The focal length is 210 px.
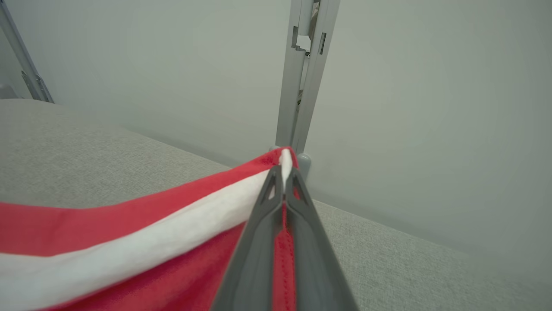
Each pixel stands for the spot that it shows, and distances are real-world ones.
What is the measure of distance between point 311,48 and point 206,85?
259 millimetres

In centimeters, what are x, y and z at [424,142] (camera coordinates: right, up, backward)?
(28.4, 2.4, -40.4)

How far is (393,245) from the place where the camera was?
21.7cm

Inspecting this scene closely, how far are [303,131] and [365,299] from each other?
0.363 m

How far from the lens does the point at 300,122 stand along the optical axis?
0.477 meters

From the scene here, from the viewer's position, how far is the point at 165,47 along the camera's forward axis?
488mm

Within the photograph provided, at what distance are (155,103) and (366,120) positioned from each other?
1.814 feet

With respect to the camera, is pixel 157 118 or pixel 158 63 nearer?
pixel 158 63

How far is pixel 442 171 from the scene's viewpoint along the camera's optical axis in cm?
41.9

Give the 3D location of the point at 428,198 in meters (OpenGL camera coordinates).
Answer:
(0.332, -0.097, -0.459)

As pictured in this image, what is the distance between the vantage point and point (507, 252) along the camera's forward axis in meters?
0.450

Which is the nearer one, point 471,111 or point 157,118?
point 471,111

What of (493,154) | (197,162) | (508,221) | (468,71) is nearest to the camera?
(197,162)

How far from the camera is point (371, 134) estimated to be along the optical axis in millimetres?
433

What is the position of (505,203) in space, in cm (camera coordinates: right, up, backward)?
(45.7, -9.7, -40.5)

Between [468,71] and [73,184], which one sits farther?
[468,71]

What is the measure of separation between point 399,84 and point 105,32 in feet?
2.275

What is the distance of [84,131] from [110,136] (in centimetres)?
4.0

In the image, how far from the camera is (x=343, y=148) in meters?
0.473

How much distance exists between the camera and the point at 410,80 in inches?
14.21

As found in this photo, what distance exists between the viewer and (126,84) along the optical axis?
594 millimetres

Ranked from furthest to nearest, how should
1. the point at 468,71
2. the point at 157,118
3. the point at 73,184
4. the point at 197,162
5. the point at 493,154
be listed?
the point at 157,118, the point at 493,154, the point at 468,71, the point at 197,162, the point at 73,184

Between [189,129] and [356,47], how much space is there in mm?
465
